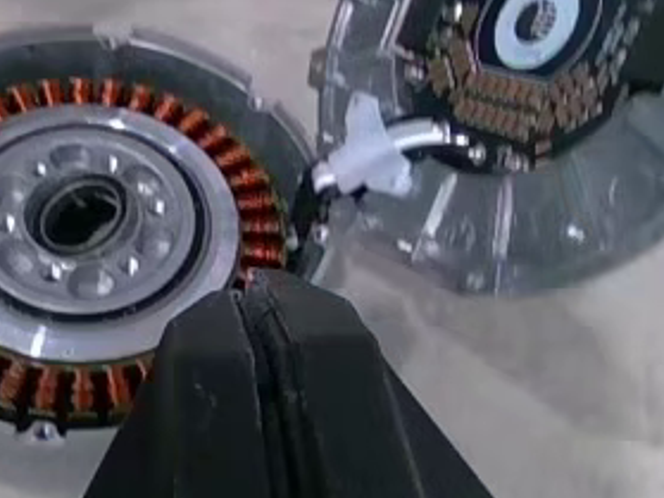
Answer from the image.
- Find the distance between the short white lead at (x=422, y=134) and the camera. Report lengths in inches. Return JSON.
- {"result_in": 5.9}
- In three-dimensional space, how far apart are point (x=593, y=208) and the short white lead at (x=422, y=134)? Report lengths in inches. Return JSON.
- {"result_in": 1.3}
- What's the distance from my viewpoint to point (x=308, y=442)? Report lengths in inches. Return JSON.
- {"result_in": 2.7}
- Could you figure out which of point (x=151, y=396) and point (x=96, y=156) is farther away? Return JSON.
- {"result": "point (x=96, y=156)"}
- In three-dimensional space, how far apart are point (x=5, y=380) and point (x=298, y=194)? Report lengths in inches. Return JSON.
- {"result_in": 2.4}
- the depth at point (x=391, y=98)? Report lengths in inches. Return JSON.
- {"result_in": 6.2}
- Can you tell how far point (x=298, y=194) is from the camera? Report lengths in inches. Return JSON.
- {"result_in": 6.5}
